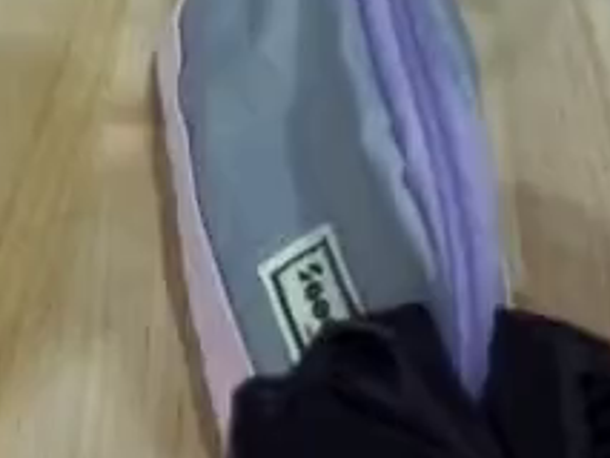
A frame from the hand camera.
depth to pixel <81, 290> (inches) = 11.2
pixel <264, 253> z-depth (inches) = 9.3
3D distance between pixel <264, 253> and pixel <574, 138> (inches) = 7.1
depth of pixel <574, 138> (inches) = 15.0
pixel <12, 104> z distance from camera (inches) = 12.8
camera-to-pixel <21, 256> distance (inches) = 11.3
